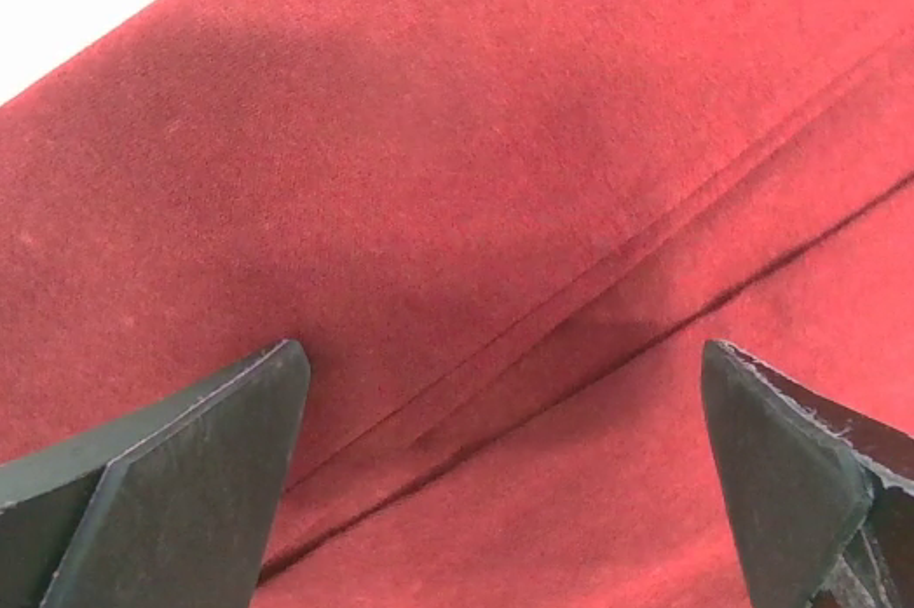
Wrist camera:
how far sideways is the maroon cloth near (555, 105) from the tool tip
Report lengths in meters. About 0.012 m right, I think.
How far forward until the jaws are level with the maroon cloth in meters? 0.041 m along the approach axis.
